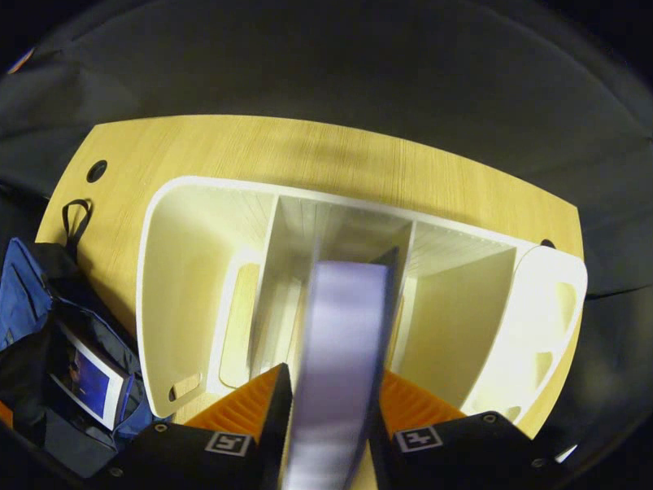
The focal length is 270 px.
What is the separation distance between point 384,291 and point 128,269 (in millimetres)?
362

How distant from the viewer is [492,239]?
5.52 inches

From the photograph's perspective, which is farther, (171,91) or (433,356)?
(171,91)

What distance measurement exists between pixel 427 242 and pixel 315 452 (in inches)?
6.54

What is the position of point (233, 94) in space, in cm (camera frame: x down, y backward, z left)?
(-24.9, -29.8, 12.9)

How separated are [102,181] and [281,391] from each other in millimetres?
501

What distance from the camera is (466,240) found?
15.3cm

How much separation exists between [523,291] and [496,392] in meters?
0.09

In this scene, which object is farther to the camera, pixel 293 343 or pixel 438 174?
pixel 438 174

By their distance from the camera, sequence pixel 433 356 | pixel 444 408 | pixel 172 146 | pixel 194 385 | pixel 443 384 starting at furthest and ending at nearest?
1. pixel 172 146
2. pixel 194 385
3. pixel 433 356
4. pixel 443 384
5. pixel 444 408

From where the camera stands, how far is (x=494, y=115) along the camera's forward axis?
0.744ft

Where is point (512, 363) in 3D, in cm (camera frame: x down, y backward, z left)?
(9.7, -13.7, -14.0)

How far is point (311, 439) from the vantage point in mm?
96

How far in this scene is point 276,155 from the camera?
0.36 metres

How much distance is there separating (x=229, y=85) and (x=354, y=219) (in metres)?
0.30

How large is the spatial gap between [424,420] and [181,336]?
0.22 meters

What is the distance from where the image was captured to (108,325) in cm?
22.9

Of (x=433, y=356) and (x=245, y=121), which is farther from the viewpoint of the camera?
(x=245, y=121)

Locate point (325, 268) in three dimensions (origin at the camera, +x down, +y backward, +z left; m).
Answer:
(0.012, -0.121, 0.000)

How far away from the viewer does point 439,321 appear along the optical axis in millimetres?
230

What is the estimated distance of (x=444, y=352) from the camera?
0.20 metres

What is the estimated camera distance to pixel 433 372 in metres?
0.20

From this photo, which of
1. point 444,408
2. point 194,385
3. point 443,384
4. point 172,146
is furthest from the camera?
point 172,146
